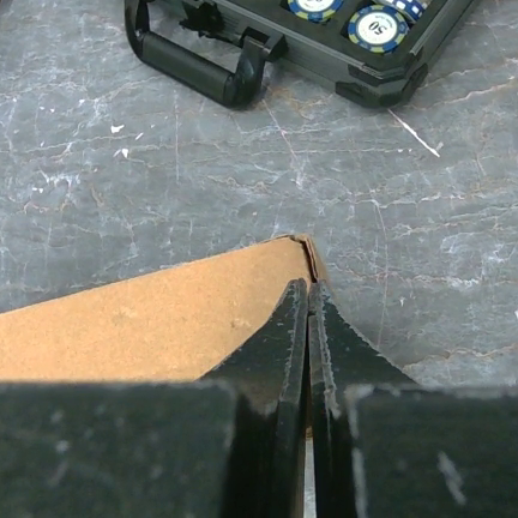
### With the gripper camera fixed, should the chip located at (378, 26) be shifted right or left to centre it horizontally?
left

### So the gripper opens to 60 millimetres. Is the chip too wide for it? Yes or no?
No.

